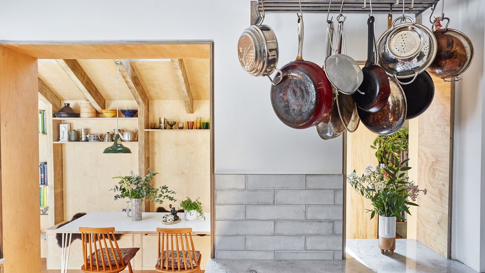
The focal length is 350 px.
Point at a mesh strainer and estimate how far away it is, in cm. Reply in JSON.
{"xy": [343, 67], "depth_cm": 148.7}
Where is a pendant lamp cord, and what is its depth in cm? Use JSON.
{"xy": [116, 82], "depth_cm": 404.8}
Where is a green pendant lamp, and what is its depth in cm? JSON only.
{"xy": [116, 144], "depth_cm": 358.8}
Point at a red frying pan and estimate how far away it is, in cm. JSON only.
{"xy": [301, 91], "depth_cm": 148.2}
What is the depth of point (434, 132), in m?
1.948
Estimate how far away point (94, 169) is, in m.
4.419
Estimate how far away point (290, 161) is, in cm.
189.9
